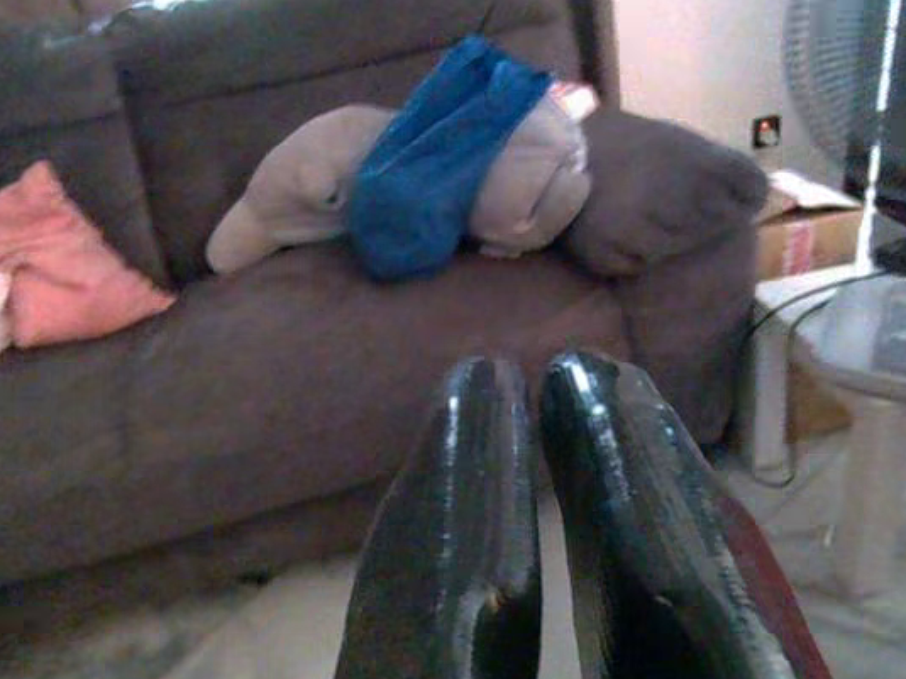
Taking depth into account, what's the distance between the blue bag seen at (422, 175) and the fan seen at (903, 39) (m)? Answer: 0.584
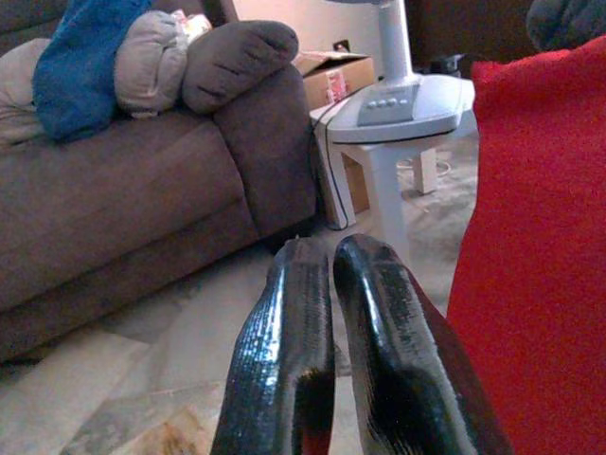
Taking depth into account, what's the distance between the dark grey cushion seen at (239, 54) and the pillow seen at (152, 52) (m)? Answer: 0.204
